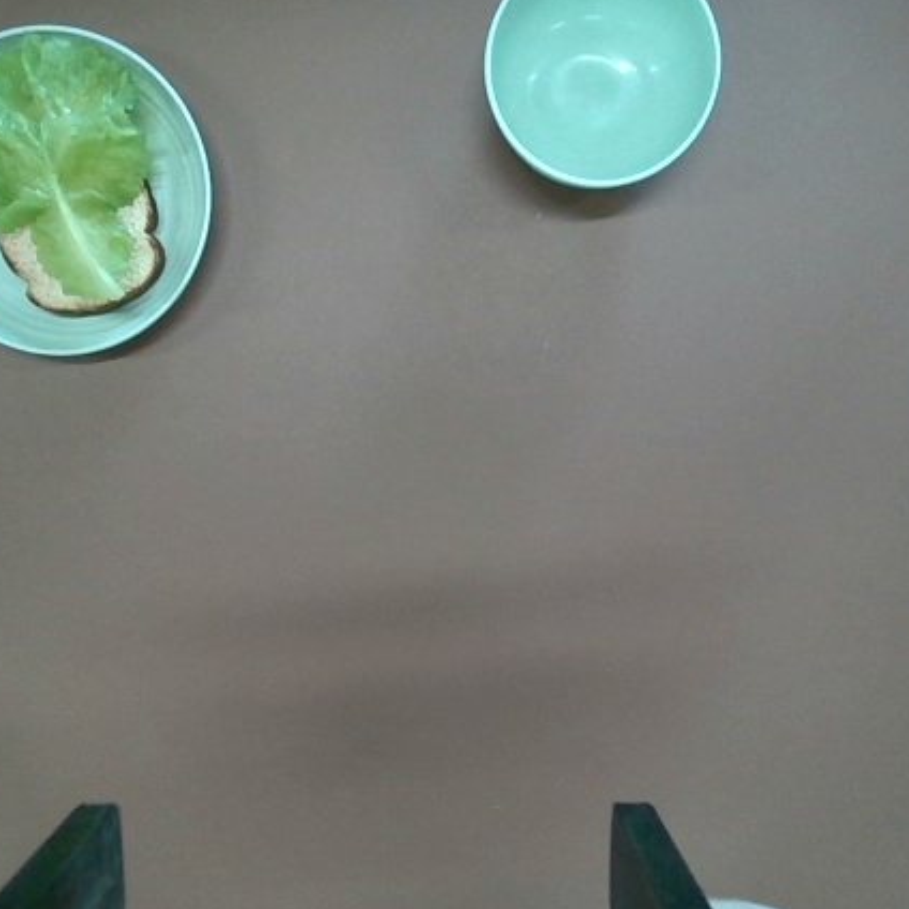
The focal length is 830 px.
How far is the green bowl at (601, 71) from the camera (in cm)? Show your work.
True size ≈ 13.4 cm
Opposite edges: (487, 86), (717, 86)
Size in the image = 717 - 487 = 230 px
Depth = focal length · true size / size in the image = 830 · 13.4 / 230 = 48.4 cm
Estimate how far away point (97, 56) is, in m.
0.512
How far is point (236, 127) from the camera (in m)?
0.534
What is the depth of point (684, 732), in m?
0.572
